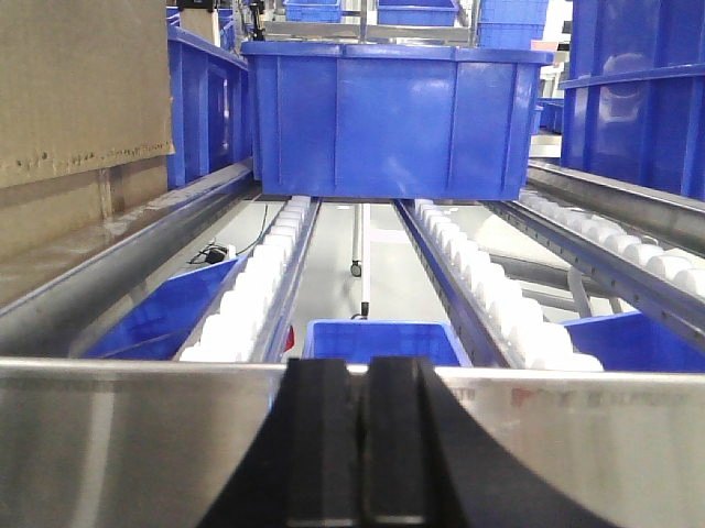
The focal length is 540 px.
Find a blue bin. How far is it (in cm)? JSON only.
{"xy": [397, 116], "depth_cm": 64.8}
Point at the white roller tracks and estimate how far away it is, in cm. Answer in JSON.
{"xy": [259, 290], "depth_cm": 33.6}
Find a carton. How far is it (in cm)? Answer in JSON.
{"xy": [77, 99], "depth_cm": 36.1}
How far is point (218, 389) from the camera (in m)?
0.177
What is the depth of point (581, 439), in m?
0.177
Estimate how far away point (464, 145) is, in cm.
65.6
